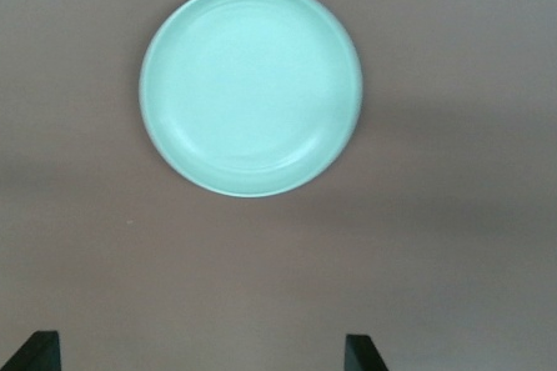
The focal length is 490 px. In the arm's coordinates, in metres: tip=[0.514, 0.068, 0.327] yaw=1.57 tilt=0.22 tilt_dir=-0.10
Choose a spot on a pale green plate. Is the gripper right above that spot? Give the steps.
Pale green plate: at (251, 90)
Going straight down, the gripper lands at: (231, 120)
Offset right in the image: about 0.020 m
Offset up in the image: about 0.029 m
Image right, in the arm's axes = (cos(yaw), sin(yaw)) = (cos(1.57), sin(1.57)) = (0.001, 1.000)
Image up, in the arm's axes = (-sin(yaw), cos(yaw)) = (-1.000, 0.001)
Move = offset right * image right + offset up * image up = 0.020 * (0.001, 1.000) + 0.029 * (-1.000, 0.001) = (-0.029, 0.020) m
New position = tip + move = (0.514, 0.068) + (-0.029, 0.020) = (0.485, 0.088) m
Distance to move = sqrt((-0.029)^2 + 0.020^2) = 0.035 m
Lined up (within 0.02 m)? 0.035 >= 0.02, so no
